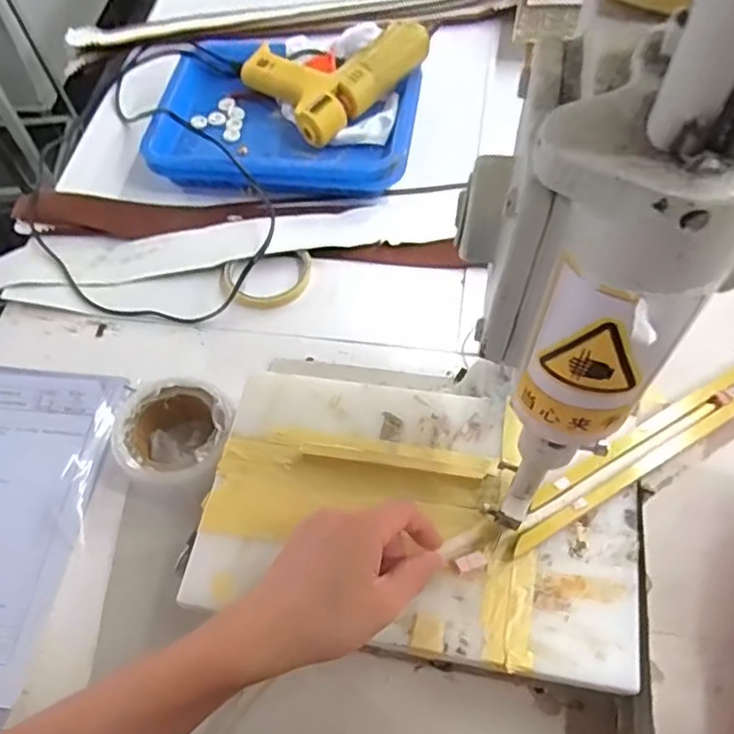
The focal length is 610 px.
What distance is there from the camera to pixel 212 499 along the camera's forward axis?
1.407ft

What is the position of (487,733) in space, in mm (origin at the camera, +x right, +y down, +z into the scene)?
(85, 258, 390)

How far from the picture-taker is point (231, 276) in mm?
631

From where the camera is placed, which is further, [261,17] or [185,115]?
[261,17]

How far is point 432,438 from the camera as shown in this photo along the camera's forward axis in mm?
459

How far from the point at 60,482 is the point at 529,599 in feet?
1.274

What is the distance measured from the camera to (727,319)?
0.522 m

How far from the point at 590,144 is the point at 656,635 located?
0.304 metres

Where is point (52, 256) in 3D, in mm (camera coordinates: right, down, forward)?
(-325, -105, 638)

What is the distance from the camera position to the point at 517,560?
39.9cm

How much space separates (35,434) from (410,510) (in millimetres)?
366

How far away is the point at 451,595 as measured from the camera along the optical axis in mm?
385

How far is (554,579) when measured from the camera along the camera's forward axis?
393mm

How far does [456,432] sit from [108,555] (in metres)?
0.297

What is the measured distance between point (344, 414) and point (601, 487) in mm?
189

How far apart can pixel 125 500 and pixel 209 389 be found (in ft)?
0.389

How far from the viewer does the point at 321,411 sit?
0.473 metres

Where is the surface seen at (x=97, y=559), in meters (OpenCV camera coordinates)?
(-0.222, 0.159, 0.460)

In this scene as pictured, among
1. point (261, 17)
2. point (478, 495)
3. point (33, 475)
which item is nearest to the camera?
point (478, 495)

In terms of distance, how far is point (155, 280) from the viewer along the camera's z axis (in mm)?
638

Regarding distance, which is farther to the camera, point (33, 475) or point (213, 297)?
point (213, 297)

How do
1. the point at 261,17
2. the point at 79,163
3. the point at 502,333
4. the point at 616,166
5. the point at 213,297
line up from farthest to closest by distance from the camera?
1. the point at 261,17
2. the point at 79,163
3. the point at 213,297
4. the point at 502,333
5. the point at 616,166

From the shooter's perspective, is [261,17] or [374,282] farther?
[261,17]
